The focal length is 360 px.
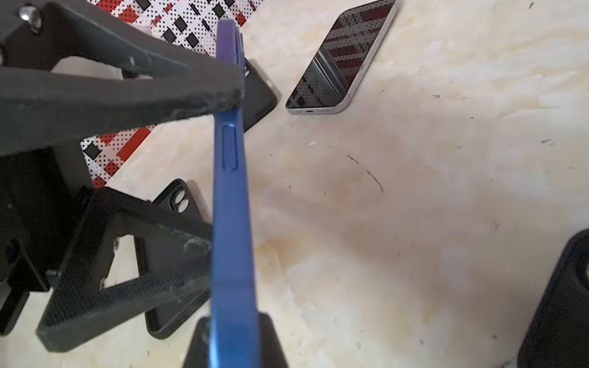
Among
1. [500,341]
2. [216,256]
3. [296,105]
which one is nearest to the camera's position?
[216,256]

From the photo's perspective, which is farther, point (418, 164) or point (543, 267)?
point (418, 164)

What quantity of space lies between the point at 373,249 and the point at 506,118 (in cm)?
11.1

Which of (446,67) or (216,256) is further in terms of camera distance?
(446,67)

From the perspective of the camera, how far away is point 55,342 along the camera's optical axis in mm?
128

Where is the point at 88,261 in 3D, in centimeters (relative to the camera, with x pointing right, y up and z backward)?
(-8.6, -3.1, -14.1)

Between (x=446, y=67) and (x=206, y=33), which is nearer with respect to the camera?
(x=446, y=67)

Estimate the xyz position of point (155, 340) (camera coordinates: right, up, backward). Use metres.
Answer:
(-0.109, -0.112, -0.274)

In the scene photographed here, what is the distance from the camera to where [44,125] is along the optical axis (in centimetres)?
7.7

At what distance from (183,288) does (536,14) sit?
0.979ft

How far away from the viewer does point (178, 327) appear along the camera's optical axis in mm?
270

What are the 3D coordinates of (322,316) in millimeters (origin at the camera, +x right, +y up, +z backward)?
(13, -70, -223)

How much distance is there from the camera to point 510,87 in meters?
0.253

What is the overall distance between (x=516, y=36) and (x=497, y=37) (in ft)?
0.039

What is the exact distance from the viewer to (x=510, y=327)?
18.1 cm

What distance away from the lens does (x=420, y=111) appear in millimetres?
279

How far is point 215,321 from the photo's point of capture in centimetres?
6.4

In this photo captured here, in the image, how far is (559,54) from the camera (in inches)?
9.85

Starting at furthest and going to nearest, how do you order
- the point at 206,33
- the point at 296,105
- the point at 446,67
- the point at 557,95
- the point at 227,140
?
the point at 206,33
the point at 296,105
the point at 446,67
the point at 557,95
the point at 227,140

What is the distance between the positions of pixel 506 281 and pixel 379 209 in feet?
0.246

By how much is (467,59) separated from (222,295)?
28.2 cm

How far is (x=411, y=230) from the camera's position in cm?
22.8
